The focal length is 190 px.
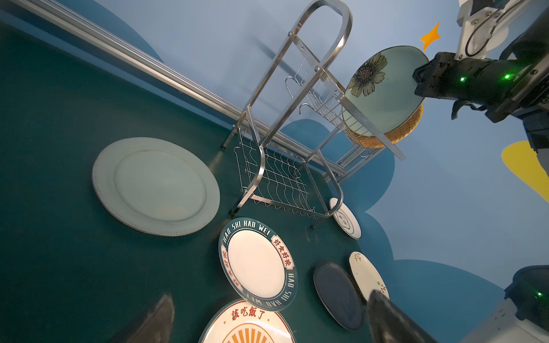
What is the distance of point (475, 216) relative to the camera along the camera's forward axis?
620mm

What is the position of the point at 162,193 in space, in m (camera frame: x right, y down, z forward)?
(-0.204, 0.005, 0.366)

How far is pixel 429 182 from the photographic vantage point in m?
0.726

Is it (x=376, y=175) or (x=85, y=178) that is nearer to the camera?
(x=85, y=178)

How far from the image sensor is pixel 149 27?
0.439 m

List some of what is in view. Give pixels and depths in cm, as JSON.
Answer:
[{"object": "floral plate", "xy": [383, 95], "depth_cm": 46.8}, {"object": "woven plate", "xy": [395, 135], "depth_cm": 45.0}]

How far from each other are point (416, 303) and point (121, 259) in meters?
0.896

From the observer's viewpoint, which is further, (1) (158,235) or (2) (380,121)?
(2) (380,121)

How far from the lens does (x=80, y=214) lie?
0.278 metres

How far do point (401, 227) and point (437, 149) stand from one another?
30.5 cm

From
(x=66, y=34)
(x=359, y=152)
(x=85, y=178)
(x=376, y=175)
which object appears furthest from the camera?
(x=359, y=152)

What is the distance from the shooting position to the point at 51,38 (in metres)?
0.404

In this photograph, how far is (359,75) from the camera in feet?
1.633

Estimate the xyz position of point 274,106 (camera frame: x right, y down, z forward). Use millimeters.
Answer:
(14, -275, 672)

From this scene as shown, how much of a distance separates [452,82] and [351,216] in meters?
0.627

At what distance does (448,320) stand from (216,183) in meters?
0.834

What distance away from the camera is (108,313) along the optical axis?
0.241 meters

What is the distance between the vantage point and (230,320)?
31.2cm
